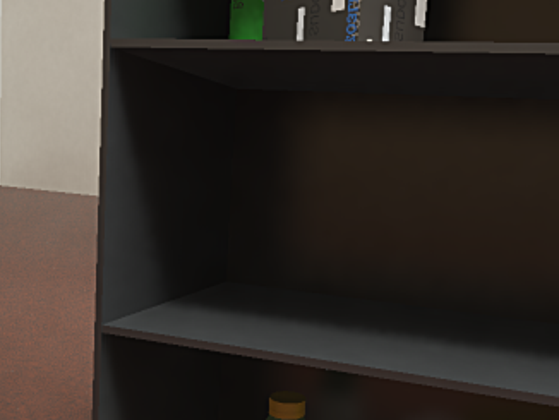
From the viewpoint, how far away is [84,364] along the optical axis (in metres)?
0.99

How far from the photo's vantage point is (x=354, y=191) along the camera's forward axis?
603 mm

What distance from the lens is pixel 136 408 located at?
1.666ft

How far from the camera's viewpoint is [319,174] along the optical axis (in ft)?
2.01

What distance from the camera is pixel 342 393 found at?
2.016 ft

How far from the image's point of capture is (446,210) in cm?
57.5

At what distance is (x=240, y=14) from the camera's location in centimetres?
52.1

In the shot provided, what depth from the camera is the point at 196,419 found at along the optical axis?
61.1cm

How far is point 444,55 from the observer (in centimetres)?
38.3
